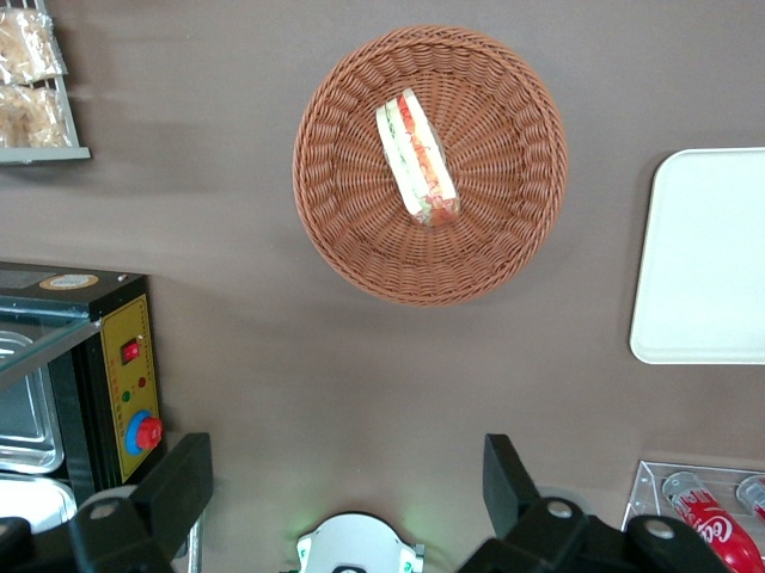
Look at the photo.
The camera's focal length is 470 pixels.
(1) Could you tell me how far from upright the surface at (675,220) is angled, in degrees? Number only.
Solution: 89
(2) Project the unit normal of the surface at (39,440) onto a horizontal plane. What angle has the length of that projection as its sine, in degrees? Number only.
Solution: 3
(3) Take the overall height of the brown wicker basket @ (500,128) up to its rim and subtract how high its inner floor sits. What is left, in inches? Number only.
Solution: 1.8
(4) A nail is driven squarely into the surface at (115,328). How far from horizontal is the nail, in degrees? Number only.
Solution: 0
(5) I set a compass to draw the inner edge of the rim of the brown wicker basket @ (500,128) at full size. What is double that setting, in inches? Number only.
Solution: 10.8
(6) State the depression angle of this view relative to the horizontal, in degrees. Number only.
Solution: 71
